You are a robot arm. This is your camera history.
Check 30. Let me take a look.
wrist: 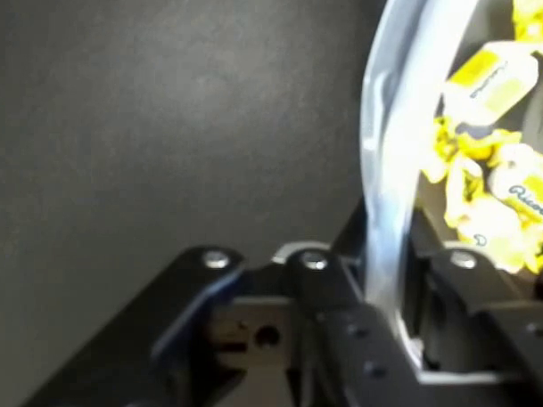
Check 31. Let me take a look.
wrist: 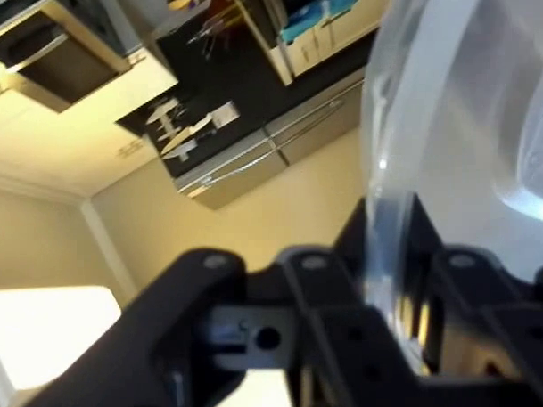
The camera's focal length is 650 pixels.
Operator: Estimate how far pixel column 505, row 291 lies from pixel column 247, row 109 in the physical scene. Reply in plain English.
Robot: The real-world distance between pixel column 247, row 109 and pixel column 505, row 291 is approximately 2949 mm.
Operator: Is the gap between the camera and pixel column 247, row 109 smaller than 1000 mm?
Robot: No.
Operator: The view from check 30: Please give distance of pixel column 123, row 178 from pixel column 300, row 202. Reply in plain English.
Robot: The Euclidean distance from pixel column 123, row 178 to pixel column 300, row 202 measures 71 mm.
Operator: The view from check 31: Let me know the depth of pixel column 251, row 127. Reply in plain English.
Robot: The distance between the lens and pixel column 251, row 127 is 3109 mm.
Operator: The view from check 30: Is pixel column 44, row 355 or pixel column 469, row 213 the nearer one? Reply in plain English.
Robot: Checking pixel column 44, row 355 against pixel column 469, row 213, the one with less depth is pixel column 469, row 213.
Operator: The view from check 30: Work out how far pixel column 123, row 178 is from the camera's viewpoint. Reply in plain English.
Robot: The distance between the lens and pixel column 123, row 178 is 261 mm.
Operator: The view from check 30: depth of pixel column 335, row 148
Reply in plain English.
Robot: Measured from the camera, pixel column 335, row 148 is 239 mm away.
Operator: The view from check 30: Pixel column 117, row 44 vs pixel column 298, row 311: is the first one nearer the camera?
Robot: No.
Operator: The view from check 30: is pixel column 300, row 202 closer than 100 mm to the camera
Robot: No.
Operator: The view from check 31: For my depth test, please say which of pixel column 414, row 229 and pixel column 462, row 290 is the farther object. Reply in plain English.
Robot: Of pixel column 414, row 229 and pixel column 462, row 290, the more remote from the camera is pixel column 414, row 229.
